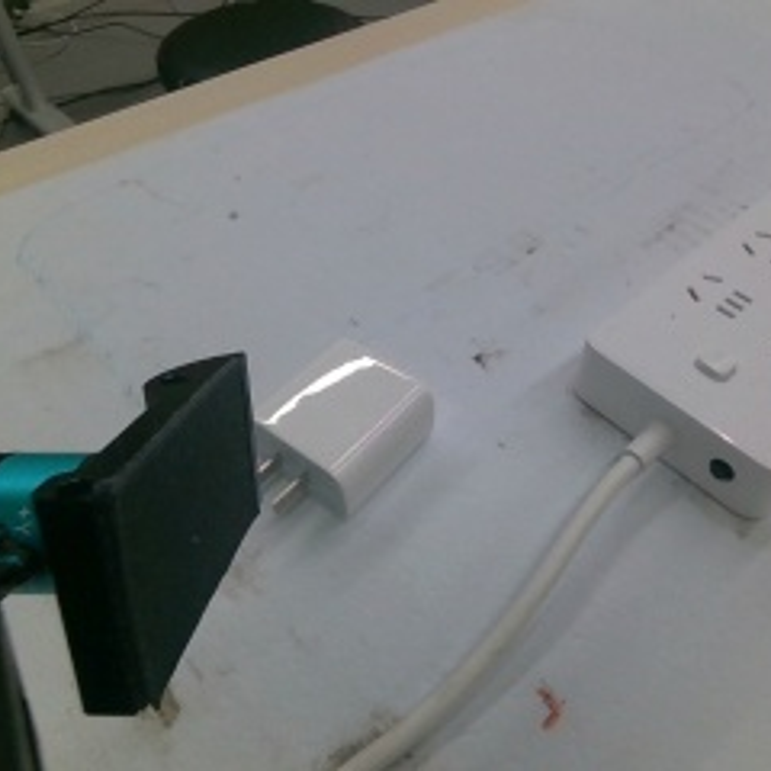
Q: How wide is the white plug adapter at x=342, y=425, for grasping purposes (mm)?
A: 57 millimetres
